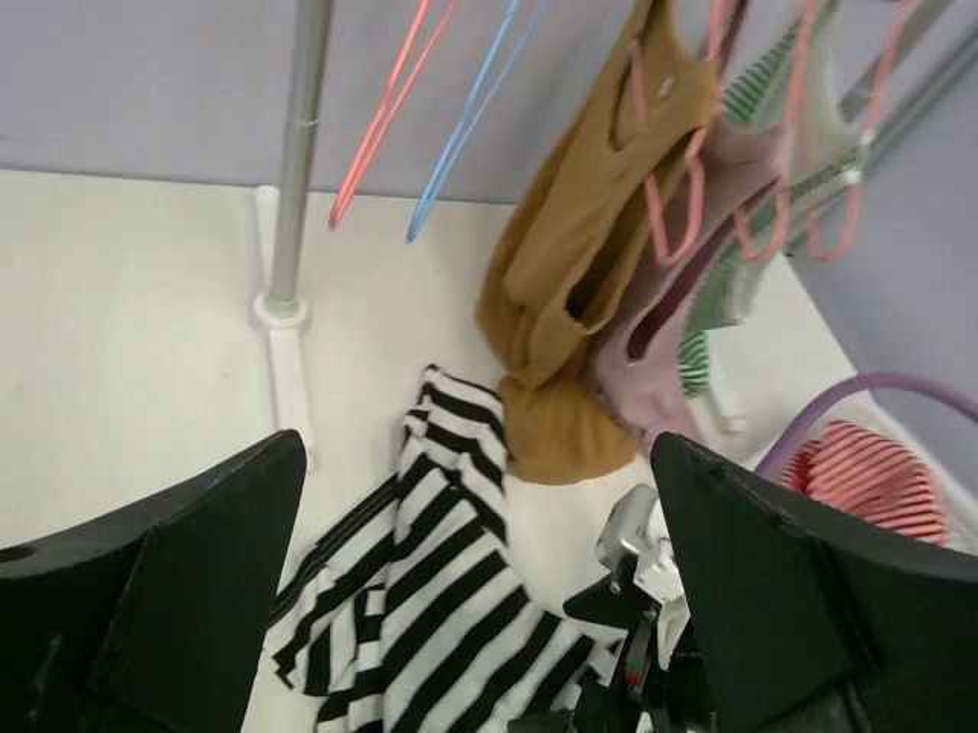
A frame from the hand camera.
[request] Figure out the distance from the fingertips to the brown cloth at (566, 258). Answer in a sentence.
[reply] Right now, the brown cloth at (566, 258) is 16.3 inches from the gripper tips.
